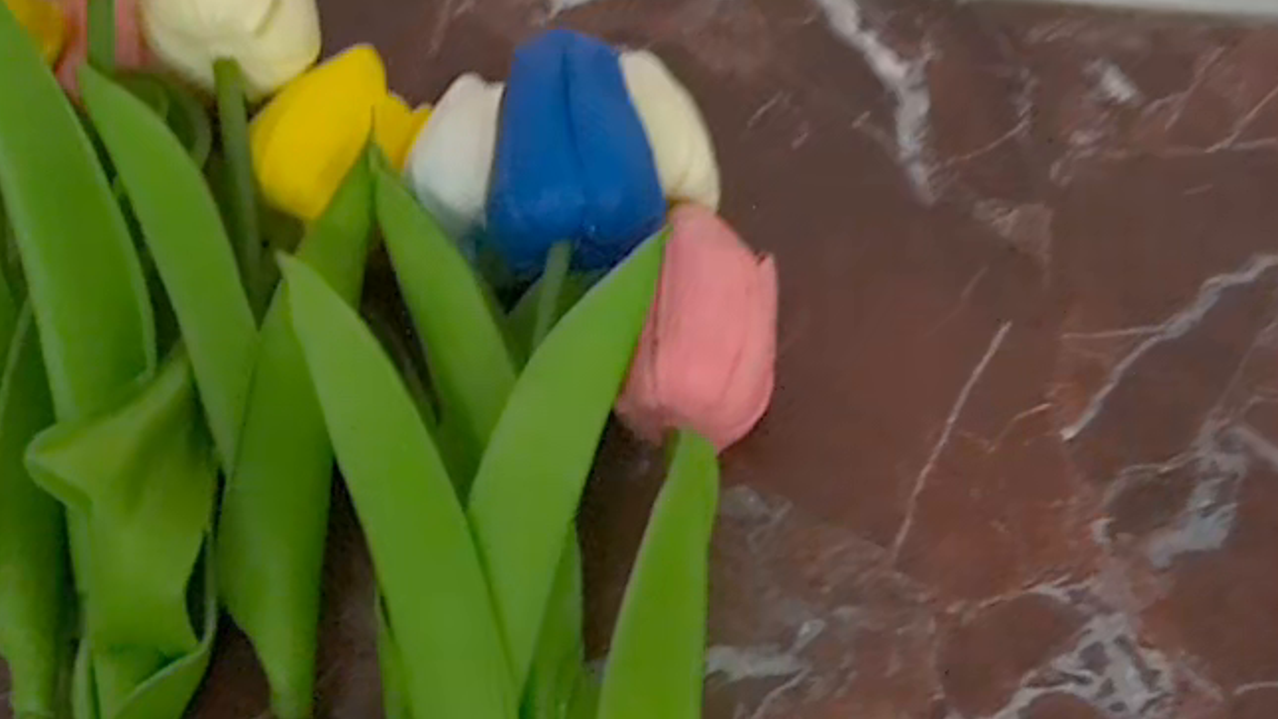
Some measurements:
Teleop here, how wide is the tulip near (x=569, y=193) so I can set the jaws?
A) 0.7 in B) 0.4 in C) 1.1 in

C

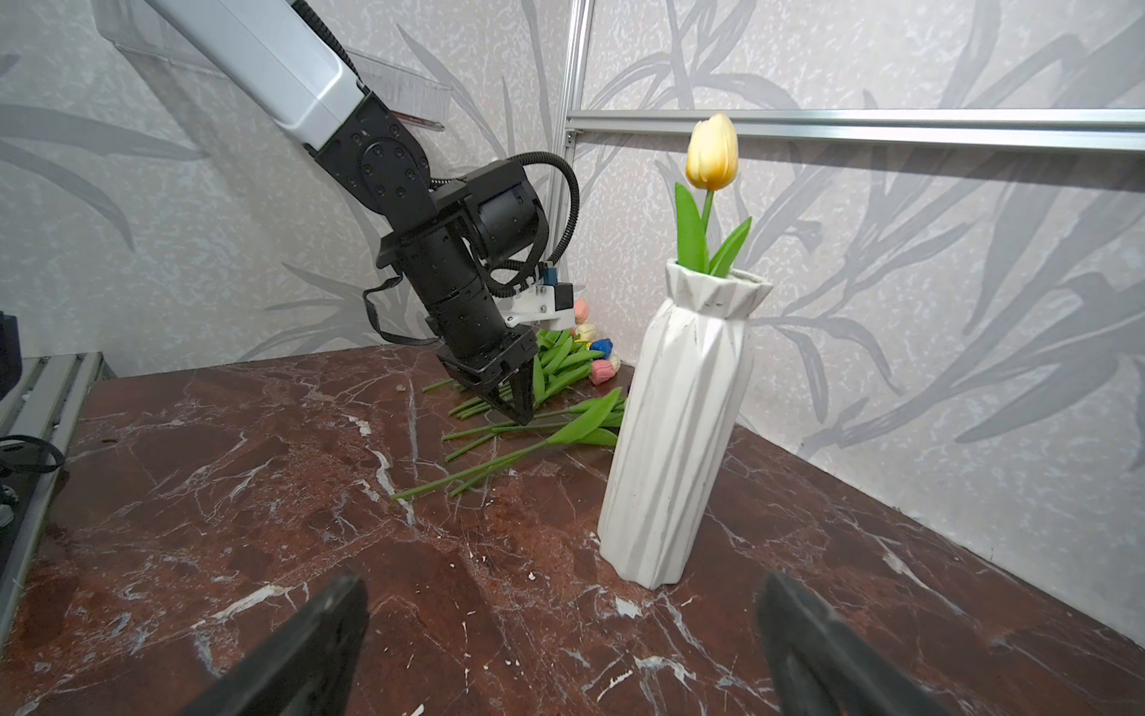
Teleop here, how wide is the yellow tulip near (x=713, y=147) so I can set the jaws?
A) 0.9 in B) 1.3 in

B

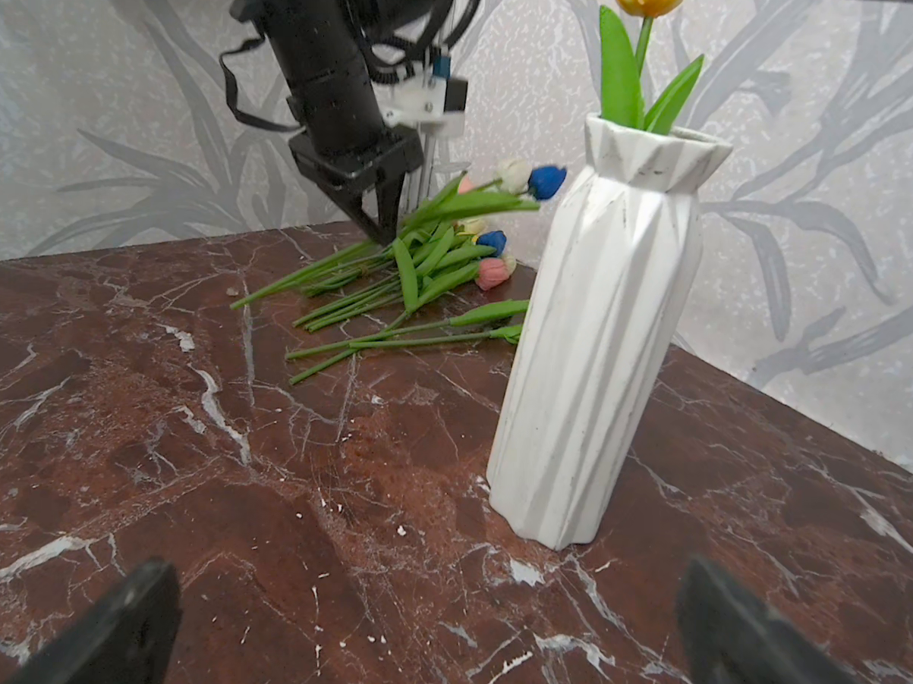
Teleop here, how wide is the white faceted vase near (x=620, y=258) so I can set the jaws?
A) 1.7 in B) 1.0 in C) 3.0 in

C

